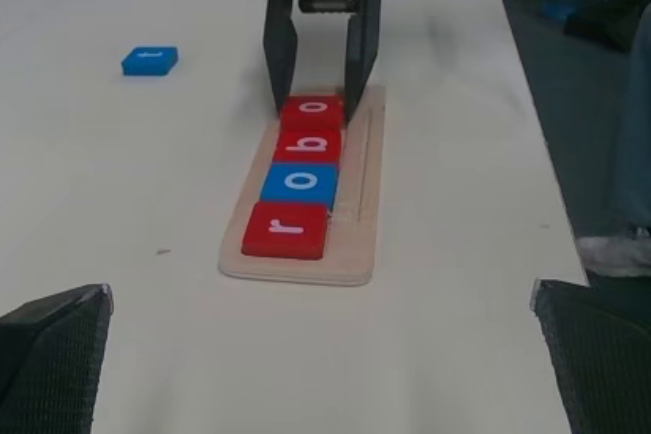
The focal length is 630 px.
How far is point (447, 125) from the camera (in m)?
0.338
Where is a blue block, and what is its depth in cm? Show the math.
Pixel: (149, 59)
Edge pixels: (122, 61), (177, 61)
Size in the image = 177 - 122 = 55 px
Physical size ≈ 3.8 cm
Depth = focal length * physical size / size in the image = 630 * 3.8 / 55 = 43.5 cm
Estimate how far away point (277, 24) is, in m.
0.356
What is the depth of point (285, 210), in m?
0.271
